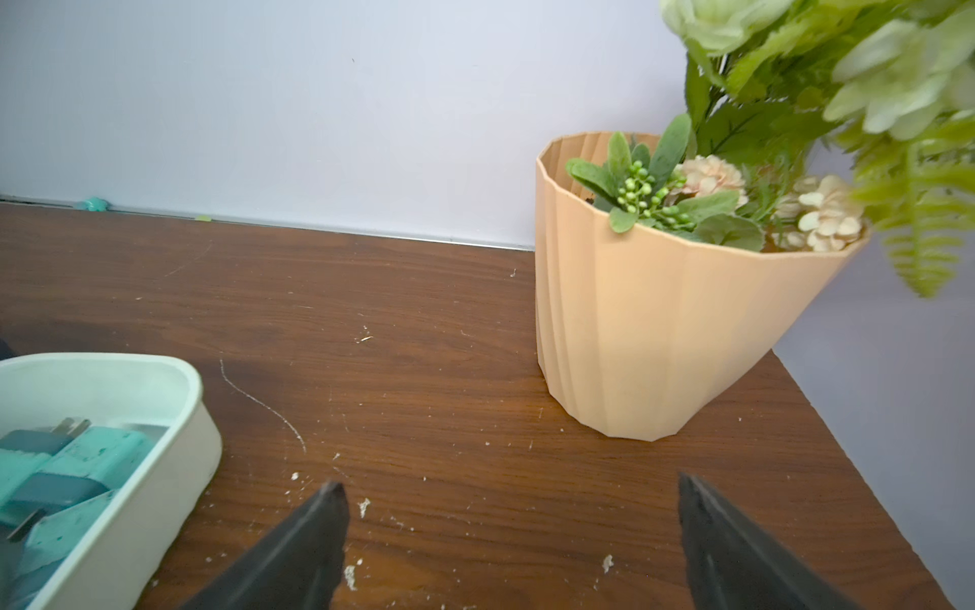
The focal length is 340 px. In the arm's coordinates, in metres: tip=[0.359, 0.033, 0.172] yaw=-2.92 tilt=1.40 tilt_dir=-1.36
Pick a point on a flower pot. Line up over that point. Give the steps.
Flower pot: pixel (661, 312)
Going straight down, the gripper lands: below the picture
Gap right in the picture ≈ 0.086 m
Gap up in the picture ≈ 0.103 m
Picture right, in the arm's axes = (cos(yaw), sin(yaw)) = (cos(-2.92), sin(-2.92)) = (-0.976, -0.220)
Picture up, in the arm's axes = (-sin(yaw), cos(yaw)) = (0.220, -0.976)
Move = gap right · picture right + gap up · picture up = 0.086 · (-0.976, -0.220) + 0.103 · (0.220, -0.976) = (-0.061, -0.119) m
New position = tip + move = (0.359, 0.033) + (-0.061, -0.119) = (0.298, -0.086) m
Length of the move = √((-0.061)² + (-0.119)²) = 0.134 m
Already lined up (within 0.02 m)? 0.134 ≥ 0.02, so no
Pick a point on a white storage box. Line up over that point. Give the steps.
White storage box: pixel (127, 390)
Going straight down, the gripper lands: below the picture
Gap right in the picture ≈ -0.273 m
Gap up in the picture ≈ 0.120 m
Picture right, in the arm's axes = (cos(yaw), sin(yaw)) = (cos(-2.92), sin(-2.92)) = (-0.976, -0.220)
Picture up, in the arm's axes = (-sin(yaw), cos(yaw)) = (0.220, -0.976)
Move = gap right · picture right + gap up · picture up = -0.273 · (-0.976, -0.220) + 0.120 · (0.220, -0.976) = (0.293, -0.057) m
New position = tip + move = (0.359, 0.033) + (0.293, -0.057) = (0.652, -0.024) m
Length of the move = √(0.293² + (-0.057)²) = 0.298 m
Already lined up (within 0.02 m)? 0.298 ≥ 0.02, so no
